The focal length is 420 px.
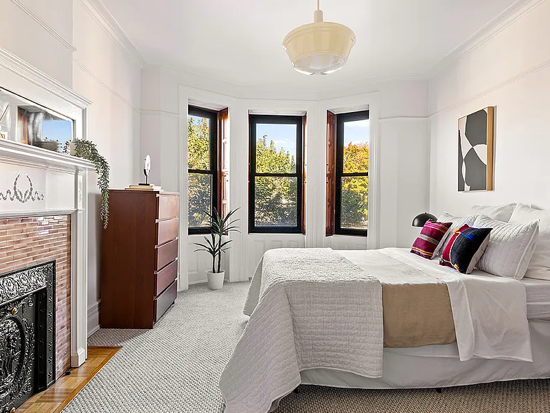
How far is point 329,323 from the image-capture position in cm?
238

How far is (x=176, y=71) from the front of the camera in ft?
16.7

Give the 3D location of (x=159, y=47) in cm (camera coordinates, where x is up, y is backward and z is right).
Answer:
(164, -434, -119)

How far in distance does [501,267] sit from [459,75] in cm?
250

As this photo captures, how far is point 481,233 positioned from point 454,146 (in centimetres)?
185

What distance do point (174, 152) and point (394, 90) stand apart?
2.82 meters

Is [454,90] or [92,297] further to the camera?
[454,90]

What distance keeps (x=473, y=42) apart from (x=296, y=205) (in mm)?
2999

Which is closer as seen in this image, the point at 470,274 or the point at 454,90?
the point at 470,274

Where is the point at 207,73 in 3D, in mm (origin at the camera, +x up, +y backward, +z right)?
(1643, -5221, -841)

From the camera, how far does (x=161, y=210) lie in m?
3.87

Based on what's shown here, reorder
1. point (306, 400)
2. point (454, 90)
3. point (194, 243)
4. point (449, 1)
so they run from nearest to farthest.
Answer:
point (306, 400), point (449, 1), point (454, 90), point (194, 243)

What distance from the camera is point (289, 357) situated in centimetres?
226

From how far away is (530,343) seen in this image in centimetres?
248

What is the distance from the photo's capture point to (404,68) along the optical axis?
4.92 m

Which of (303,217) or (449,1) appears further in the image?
(303,217)

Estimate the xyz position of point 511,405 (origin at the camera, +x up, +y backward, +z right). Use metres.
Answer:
(-1.11, -2.33, 1.32)

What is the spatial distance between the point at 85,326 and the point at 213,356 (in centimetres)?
92

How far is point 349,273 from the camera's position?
2.65 m

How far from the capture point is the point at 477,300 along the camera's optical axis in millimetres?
2445

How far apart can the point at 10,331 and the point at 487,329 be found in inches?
102

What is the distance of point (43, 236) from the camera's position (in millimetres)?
2441

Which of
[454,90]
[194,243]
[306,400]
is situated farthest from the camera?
[194,243]
